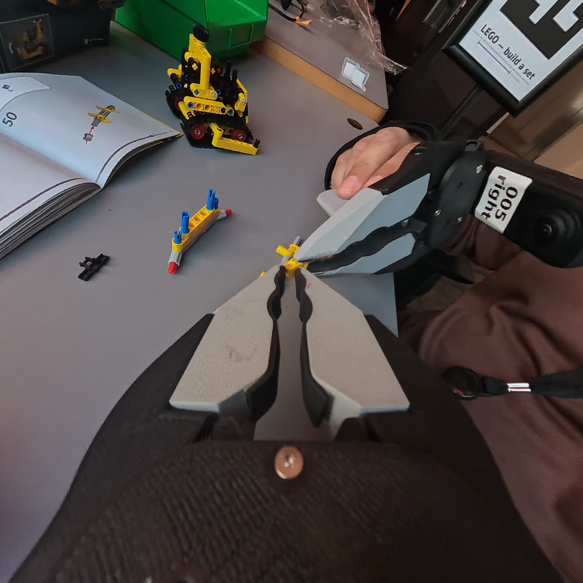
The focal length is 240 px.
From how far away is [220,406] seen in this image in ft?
0.209

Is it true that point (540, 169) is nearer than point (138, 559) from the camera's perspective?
No

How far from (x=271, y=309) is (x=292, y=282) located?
11.2cm

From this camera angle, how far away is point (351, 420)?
0.060 meters

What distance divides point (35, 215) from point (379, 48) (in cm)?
89.7

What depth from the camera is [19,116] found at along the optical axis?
17.5cm

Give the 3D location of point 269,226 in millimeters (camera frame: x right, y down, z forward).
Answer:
(-21, -63, 237)

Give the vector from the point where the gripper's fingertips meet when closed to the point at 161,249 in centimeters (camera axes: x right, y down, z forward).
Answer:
(-9.6, -1.6, 2.9)

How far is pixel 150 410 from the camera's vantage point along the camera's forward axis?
6.3 cm

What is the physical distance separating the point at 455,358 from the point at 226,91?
14.78 inches

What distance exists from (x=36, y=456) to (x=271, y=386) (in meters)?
0.118

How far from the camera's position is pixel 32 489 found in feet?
0.334

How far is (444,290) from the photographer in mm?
1581

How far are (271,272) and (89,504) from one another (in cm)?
9.5

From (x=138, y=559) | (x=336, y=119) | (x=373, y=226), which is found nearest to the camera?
(x=138, y=559)

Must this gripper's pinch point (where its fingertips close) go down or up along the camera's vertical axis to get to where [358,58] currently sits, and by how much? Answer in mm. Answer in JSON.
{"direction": "up", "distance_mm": 582}

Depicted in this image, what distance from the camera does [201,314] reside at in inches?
6.58

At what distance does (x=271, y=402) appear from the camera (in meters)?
0.077

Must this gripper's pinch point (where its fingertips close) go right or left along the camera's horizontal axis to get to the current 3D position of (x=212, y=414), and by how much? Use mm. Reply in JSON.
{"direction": "left", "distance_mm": 20}

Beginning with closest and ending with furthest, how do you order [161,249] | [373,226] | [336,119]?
1. [373,226]
2. [161,249]
3. [336,119]

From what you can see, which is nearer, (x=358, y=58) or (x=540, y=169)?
(x=540, y=169)

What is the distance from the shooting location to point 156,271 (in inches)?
6.73

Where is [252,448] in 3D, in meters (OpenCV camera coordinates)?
(-0.008, 0.033, 0.052)

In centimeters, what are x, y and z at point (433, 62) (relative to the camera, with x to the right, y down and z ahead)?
(54.8, -88.4, 94.5)

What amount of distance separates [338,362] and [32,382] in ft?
0.485

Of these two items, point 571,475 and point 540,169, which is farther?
point 571,475

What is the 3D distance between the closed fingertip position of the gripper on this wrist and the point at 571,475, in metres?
0.272
